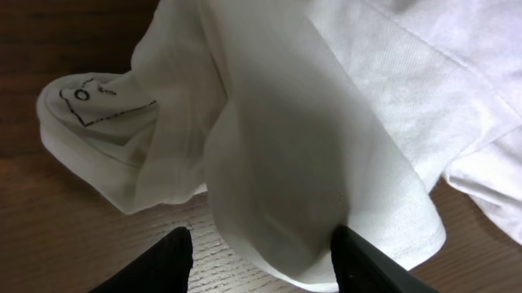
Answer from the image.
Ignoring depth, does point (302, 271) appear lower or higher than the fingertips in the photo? Lower
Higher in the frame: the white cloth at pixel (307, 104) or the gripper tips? The white cloth at pixel (307, 104)
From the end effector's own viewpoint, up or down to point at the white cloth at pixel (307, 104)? Up
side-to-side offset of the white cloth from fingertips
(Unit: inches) 0.6 inches right
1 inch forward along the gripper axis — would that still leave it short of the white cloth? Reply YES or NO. NO
